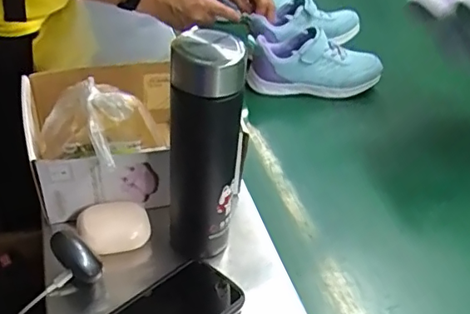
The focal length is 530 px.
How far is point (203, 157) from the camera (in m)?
0.47
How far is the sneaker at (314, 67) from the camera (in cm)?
85.7
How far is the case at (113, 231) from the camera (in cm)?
56.5
